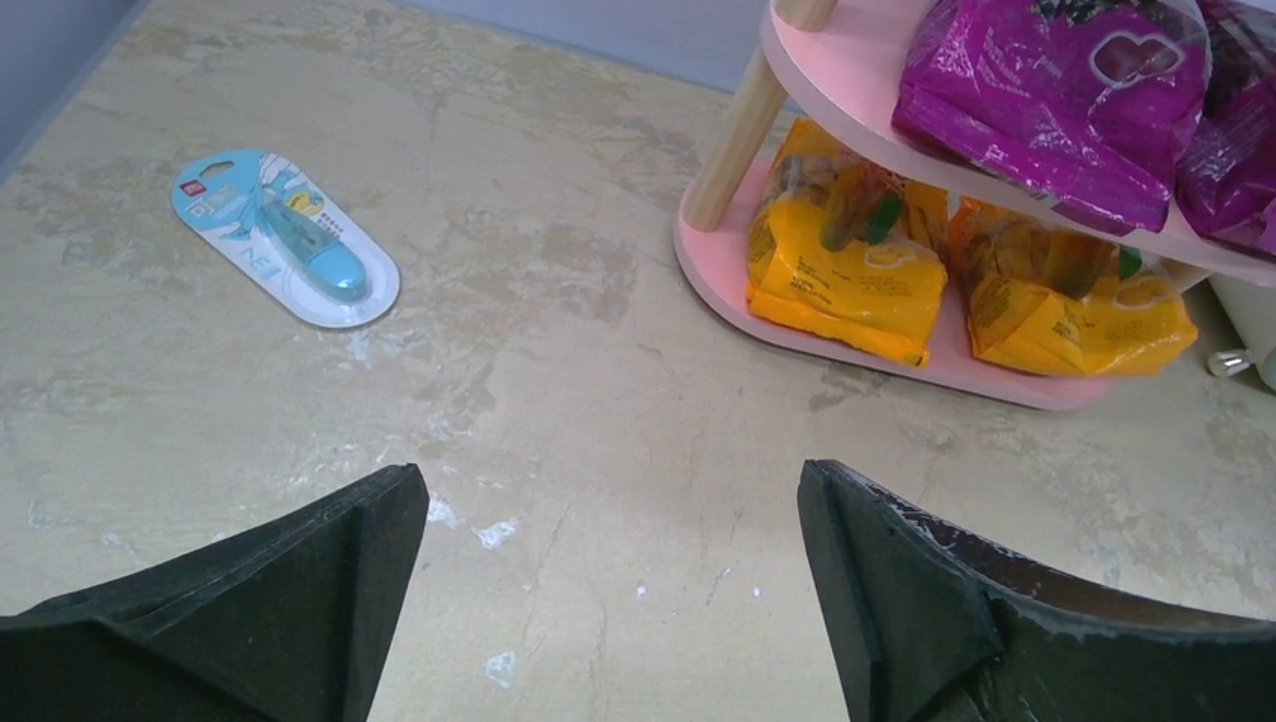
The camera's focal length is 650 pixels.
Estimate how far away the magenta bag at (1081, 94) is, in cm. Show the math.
Actual size: about 12.9 cm
Endpoints: (913, 39), (1193, 131)
Apparent size = sqrt((1193 - 913)^2 + (131 - 39)^2) = 295 px
Distance from the camera = focal length * actual size / apparent size = 650 * 12.9 / 295 = 28.4 cm
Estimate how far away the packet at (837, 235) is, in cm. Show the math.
Actual size: about 13.3 cm
Endpoints: (759, 210), (945, 271)
Apparent size = sqrt((945 - 759)^2 + (271 - 210)^2) = 196 px
Distance from the camera = focal length * actual size / apparent size = 650 * 13.3 / 196 = 44.1 cm
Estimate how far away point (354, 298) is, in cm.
40.3
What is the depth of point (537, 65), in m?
0.573
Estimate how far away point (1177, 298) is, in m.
0.444
